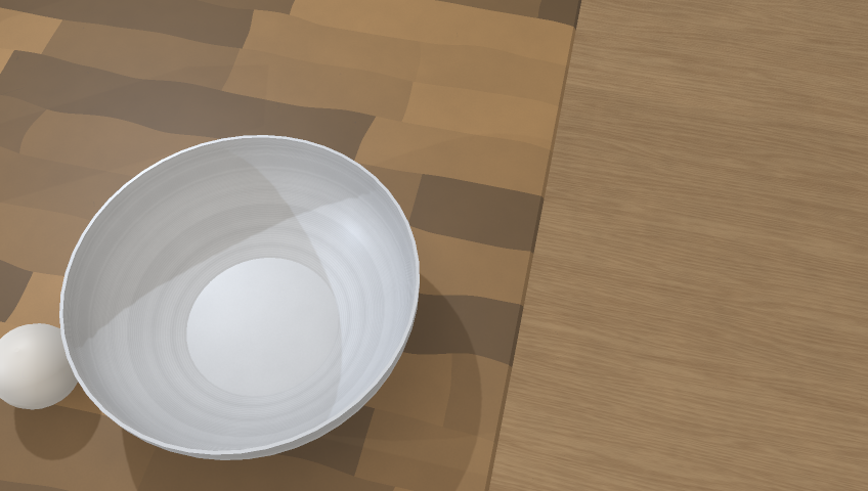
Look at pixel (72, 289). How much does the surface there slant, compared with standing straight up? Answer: 4 degrees
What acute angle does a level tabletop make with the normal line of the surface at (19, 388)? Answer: 39 degrees
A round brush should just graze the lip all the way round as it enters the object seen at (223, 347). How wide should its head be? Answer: 0.157 metres
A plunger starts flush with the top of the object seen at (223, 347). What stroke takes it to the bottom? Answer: 0.051 metres
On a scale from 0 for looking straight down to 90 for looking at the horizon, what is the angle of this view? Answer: 30 degrees
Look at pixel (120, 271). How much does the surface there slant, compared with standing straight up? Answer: 36 degrees
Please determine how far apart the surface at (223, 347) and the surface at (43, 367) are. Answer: 0.081 metres
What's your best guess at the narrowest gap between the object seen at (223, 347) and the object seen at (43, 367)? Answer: 0.011 metres
